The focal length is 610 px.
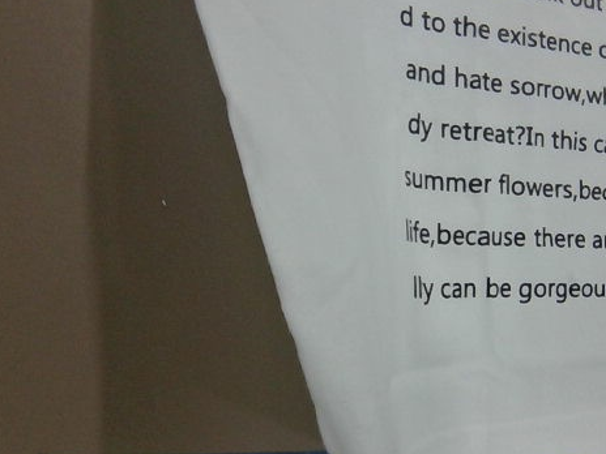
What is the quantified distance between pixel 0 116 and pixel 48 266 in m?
0.053

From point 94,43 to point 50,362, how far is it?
0.111 meters

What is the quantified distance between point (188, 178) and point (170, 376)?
71mm

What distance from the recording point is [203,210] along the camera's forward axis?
0.225 meters

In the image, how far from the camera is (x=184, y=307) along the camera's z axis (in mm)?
220

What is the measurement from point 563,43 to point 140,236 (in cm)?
18.3

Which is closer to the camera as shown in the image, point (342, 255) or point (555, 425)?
point (342, 255)

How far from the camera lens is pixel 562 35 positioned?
243 mm

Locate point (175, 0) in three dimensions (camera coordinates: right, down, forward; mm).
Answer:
(-46, -83, 228)

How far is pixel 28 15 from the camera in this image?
215 mm

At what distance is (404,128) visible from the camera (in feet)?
0.742

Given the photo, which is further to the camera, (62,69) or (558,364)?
(558,364)

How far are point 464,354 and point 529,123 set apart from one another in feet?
0.314

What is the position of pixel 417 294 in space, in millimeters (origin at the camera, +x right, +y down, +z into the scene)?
(42, 25, 223)

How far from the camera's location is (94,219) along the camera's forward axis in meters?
0.217

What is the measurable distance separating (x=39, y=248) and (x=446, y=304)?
145 millimetres

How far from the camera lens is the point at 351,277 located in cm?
20.3

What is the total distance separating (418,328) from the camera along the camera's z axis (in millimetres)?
221

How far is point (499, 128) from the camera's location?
23.5 centimetres

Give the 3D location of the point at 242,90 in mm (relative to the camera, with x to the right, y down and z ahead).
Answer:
(-20, -45, 204)
